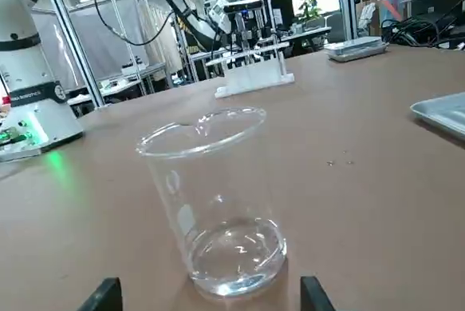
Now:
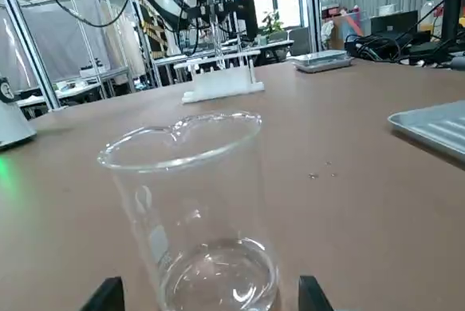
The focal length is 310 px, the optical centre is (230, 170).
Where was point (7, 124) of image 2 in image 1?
[61, 122]
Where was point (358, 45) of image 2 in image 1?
[395, 30]
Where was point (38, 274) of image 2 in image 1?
[91, 246]
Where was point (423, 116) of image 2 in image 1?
[448, 103]
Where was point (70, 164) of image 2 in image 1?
[114, 156]
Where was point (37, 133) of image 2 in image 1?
[86, 129]
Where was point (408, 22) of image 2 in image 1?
[451, 2]
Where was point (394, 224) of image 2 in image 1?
[399, 206]
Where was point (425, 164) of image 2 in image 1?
[441, 151]
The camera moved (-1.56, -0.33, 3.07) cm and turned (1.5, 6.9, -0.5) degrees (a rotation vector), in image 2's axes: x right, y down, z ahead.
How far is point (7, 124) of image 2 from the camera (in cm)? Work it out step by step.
In image 1: (61, 122)
Lens distortion: small
Without the rotation = (61, 122) rotated by (-1.5, -6.9, 0.5) degrees = (10, 125)
Parallax in x = 10 - 7 = 3 px, too small to triangulate
Estimated depth ≈ 67.3 cm
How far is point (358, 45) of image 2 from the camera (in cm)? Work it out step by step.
In image 1: (395, 30)
Lens distortion: small
Without the rotation = (395, 30) rotated by (-1.5, -6.9, 0.5) degrees = (349, 48)
Parallax in x = 349 - 358 = -9 px, too small to triangulate
Estimated depth ≈ 103.5 cm
